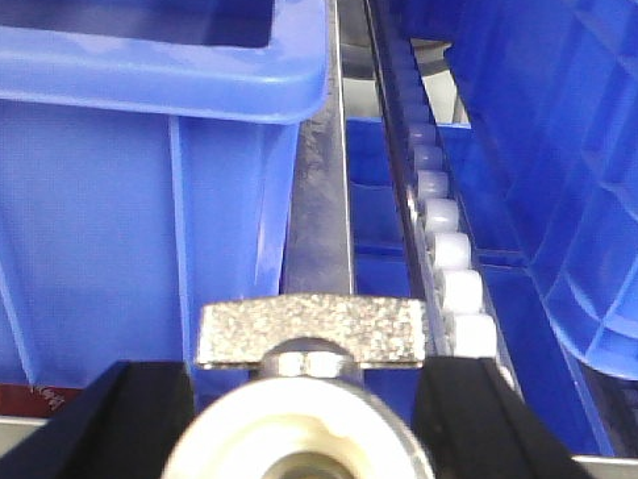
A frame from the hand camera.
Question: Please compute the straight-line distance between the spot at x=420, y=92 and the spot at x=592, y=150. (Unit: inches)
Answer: Approximately 9.7 in.

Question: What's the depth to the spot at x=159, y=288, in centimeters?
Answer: About 24.1 cm from the camera.

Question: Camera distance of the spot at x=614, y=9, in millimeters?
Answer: Roughly 306 mm from the viewpoint.

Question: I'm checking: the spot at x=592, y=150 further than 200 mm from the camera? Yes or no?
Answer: yes

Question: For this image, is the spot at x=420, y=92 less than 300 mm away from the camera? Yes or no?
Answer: no

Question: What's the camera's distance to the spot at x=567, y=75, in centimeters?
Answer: Roughly 35.5 cm.

